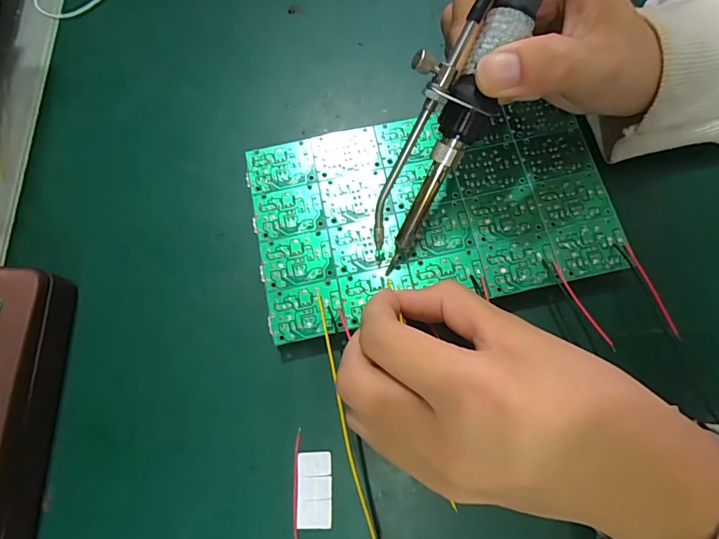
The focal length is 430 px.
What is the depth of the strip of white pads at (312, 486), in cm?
19.3
